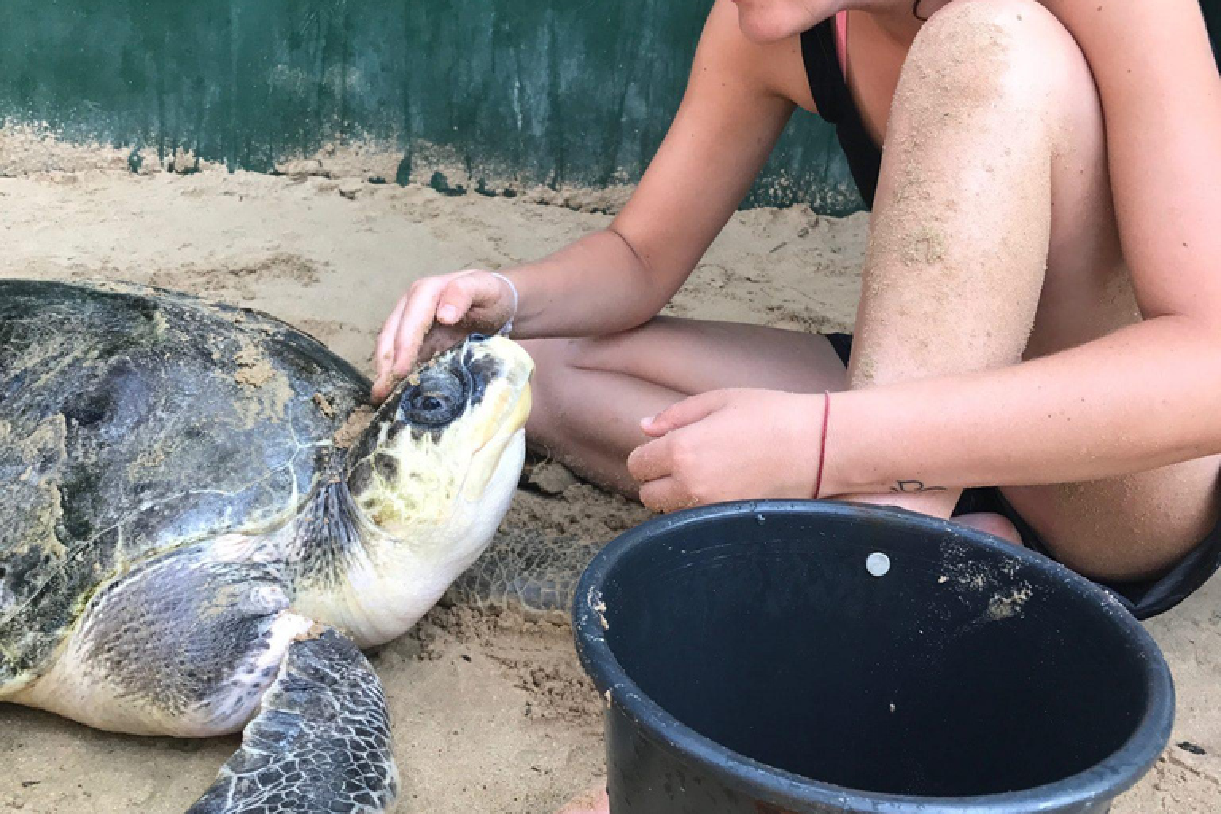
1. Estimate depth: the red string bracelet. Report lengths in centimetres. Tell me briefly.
Maybe 93.6cm.
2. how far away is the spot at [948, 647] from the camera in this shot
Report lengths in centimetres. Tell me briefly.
That's 88.7cm.
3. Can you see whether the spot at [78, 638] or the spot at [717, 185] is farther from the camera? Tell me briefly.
Probably the spot at [717, 185].
